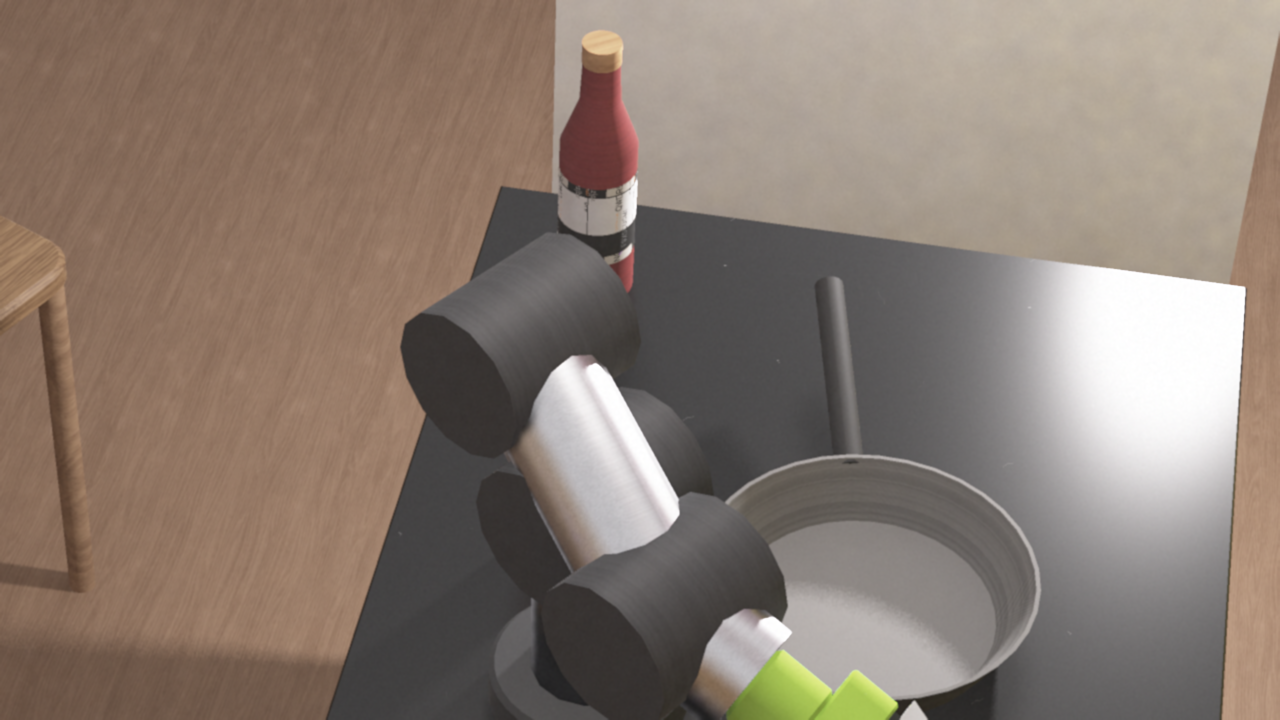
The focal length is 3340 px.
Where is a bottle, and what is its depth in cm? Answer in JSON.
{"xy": [600, 160], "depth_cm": 250.8}
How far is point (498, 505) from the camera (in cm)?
214.6
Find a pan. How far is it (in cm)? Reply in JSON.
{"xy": [889, 556], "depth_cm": 240.1}
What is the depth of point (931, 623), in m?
2.353
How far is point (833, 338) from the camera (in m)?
2.484
